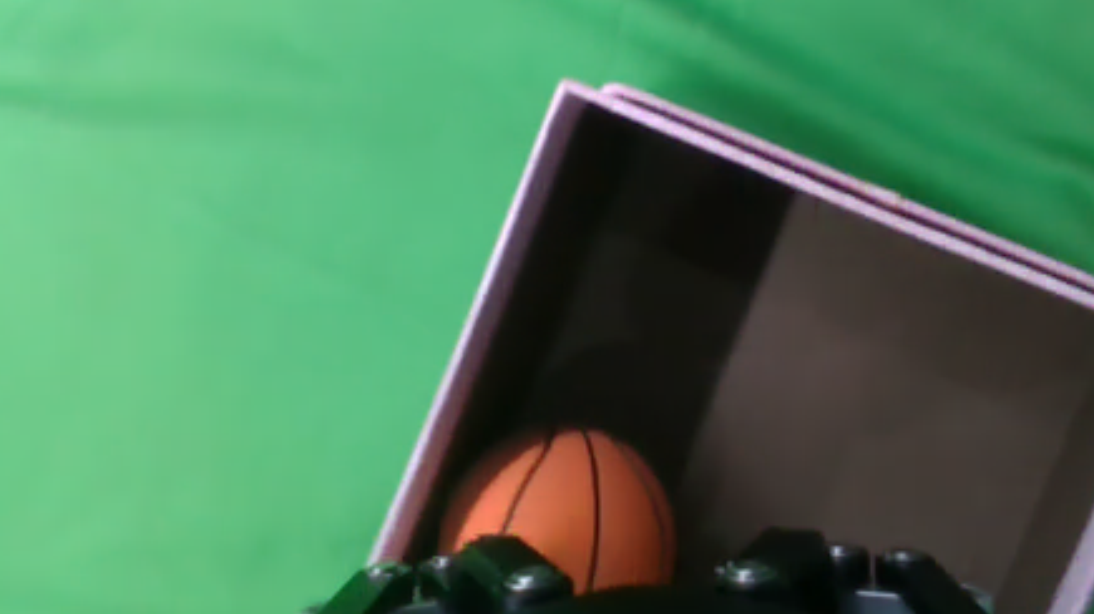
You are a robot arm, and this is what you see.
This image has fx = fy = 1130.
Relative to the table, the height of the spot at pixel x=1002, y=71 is 0.0 cm.
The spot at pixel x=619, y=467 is 4.4 cm above the table.
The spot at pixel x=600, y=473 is 4.9 cm above the table.
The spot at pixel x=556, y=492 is 5.7 cm above the table.
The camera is 32.1 cm above the table.
